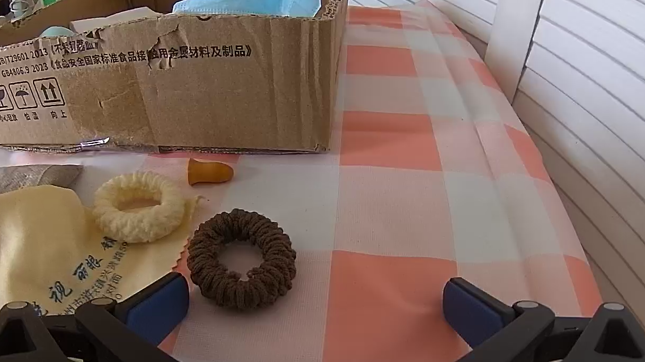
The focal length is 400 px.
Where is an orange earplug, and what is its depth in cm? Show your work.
Position in the image: (211, 172)
Opposite edges: (186, 172), (233, 172)
Size in the image = 233 - 186 = 47 px
Actual size ≈ 2.4 cm
Depth = focal length × actual size / size in the image = 400 × 2.4 / 47 = 20.4 cm
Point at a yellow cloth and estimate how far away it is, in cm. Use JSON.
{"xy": [12, 249], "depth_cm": 12.4}
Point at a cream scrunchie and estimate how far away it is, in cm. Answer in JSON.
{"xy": [140, 207], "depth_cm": 18.0}
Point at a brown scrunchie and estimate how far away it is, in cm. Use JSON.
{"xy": [240, 260], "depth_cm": 16.2}
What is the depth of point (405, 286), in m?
0.15
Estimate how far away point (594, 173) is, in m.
0.26
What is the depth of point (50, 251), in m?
0.13
